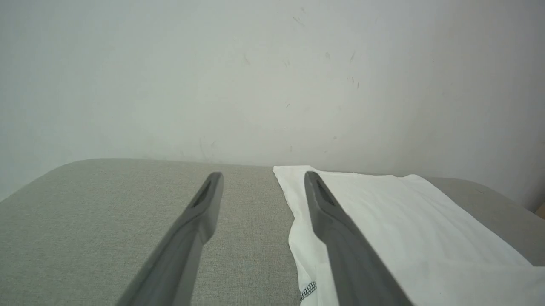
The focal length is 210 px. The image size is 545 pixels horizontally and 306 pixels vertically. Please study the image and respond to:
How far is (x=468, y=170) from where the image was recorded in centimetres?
70.7

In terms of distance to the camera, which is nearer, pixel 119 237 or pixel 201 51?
pixel 119 237

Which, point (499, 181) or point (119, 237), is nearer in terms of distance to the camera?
point (119, 237)

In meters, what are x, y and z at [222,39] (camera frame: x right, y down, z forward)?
(-0.116, -0.258, 0.493)

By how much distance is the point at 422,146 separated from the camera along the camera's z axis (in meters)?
0.65

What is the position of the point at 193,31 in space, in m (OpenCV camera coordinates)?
(-0.183, -0.273, 0.482)

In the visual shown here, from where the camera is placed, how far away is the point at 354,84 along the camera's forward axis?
0.55 m

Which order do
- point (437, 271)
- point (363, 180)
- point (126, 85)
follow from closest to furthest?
1. point (437, 271)
2. point (363, 180)
3. point (126, 85)

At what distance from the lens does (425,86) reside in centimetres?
56.4

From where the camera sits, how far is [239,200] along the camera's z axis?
34.9cm

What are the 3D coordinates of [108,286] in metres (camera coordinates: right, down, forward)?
(-0.166, 0.142, 0.205)

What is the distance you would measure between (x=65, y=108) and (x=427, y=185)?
0.94m

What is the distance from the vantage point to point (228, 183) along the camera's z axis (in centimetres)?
39.9

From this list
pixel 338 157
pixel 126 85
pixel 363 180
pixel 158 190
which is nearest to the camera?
pixel 158 190

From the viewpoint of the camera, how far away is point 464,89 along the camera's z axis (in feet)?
1.88

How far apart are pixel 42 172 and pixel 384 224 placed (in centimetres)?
95.2

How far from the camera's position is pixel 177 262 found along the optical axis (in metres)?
0.06

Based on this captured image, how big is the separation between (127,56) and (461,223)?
77.9cm

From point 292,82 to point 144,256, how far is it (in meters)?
0.47

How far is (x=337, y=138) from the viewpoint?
62.3 cm

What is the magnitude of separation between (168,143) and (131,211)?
33.5 centimetres

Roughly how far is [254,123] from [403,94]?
0.42 m

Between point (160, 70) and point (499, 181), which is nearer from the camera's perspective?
point (160, 70)
